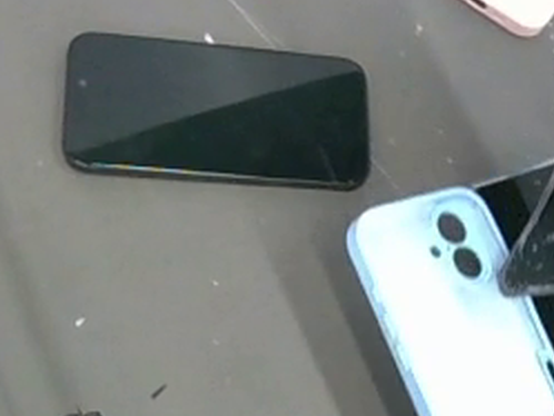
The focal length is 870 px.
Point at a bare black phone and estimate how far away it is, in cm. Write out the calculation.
Location: (212, 112)
Opposite edges: (65, 100), (367, 121)
Span in the image = sqrt((367 - 65)^2 + (121 - 100)^2) = 303 px
Actual span ≈ 14.6 cm
Depth = focal length * actual span / span in the image = 870 * 14.6 / 303 = 41.9 cm
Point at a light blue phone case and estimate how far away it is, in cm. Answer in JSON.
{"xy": [477, 377], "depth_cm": 38.2}
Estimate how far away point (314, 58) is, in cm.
44.1
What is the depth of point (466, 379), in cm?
38.0
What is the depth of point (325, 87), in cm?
43.7
